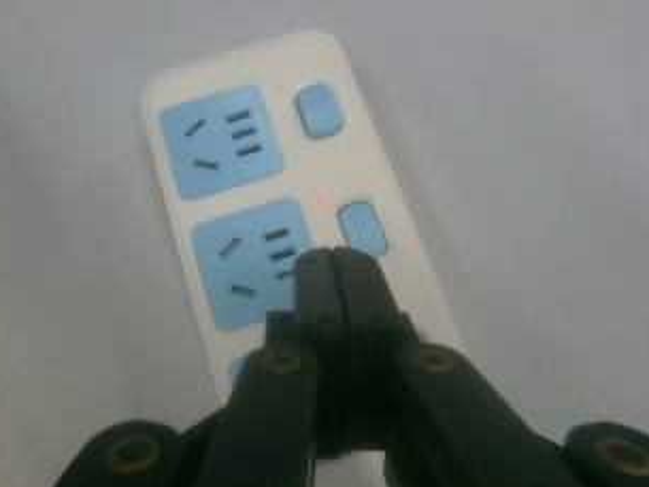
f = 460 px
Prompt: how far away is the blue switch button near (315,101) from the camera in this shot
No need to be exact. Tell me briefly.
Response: 6 in, roughly.

